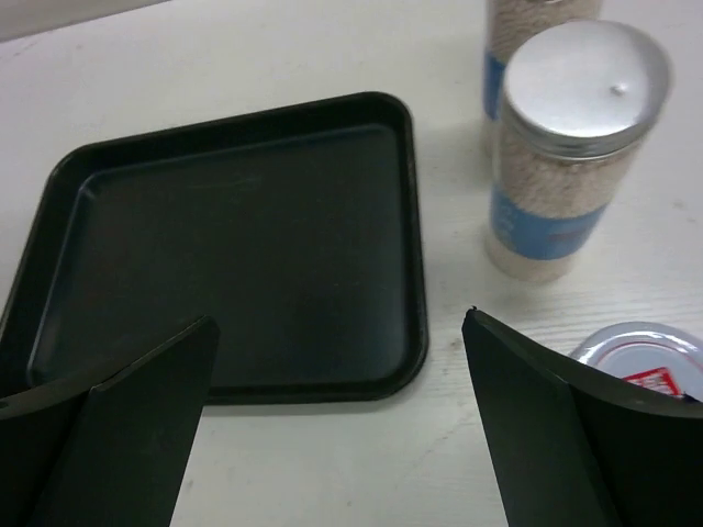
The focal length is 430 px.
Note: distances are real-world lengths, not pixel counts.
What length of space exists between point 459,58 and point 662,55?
23.9 centimetres

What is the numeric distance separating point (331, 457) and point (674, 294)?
23.3cm

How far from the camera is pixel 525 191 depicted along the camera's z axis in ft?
0.64

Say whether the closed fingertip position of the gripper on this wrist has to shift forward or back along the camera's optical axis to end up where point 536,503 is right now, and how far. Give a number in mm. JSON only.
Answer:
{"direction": "back", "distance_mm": 59}

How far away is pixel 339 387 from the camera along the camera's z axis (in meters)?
0.28

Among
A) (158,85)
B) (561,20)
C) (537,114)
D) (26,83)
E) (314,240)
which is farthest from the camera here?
(26,83)

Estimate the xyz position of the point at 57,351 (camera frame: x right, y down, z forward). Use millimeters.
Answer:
(-241, 69, 348)

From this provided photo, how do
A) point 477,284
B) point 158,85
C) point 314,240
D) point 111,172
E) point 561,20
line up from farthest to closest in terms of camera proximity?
point 158,85, point 111,172, point 314,240, point 477,284, point 561,20

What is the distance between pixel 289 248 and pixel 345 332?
0.269 feet

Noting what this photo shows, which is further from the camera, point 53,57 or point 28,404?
point 53,57

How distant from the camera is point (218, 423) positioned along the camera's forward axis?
0.966 ft

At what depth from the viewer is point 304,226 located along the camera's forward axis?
0.34 metres

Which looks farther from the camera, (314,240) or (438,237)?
(314,240)

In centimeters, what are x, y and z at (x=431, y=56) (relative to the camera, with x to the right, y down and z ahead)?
(6.8, -18.6, 37.8)

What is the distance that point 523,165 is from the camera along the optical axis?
18.4cm

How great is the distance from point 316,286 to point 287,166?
0.376ft

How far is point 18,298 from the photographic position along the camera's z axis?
355 millimetres

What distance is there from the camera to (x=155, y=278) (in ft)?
1.16

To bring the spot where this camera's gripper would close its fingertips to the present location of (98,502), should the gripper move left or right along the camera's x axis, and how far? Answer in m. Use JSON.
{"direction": "left", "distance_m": 0.044}

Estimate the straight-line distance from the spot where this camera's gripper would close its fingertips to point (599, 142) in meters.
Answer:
0.11

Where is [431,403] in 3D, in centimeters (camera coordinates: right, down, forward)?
(4.8, 8.4, 26.8)

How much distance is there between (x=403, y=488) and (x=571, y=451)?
203 millimetres

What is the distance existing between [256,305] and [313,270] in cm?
5.0

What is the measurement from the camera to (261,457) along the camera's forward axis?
0.915 ft

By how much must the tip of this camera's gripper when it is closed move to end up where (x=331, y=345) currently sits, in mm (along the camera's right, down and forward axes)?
(-10, 34, 147)

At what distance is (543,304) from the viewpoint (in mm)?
275

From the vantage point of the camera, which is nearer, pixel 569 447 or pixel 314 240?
pixel 569 447
